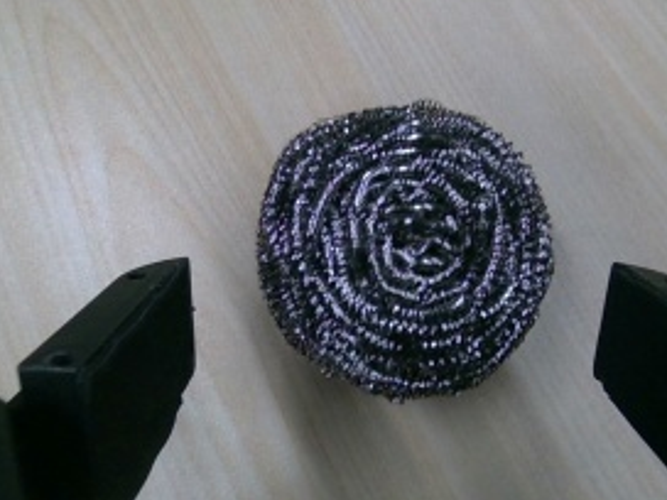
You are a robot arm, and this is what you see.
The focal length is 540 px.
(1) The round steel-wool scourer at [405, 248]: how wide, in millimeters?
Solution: 56 mm.
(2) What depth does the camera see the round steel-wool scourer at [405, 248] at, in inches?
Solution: 3.9 in.
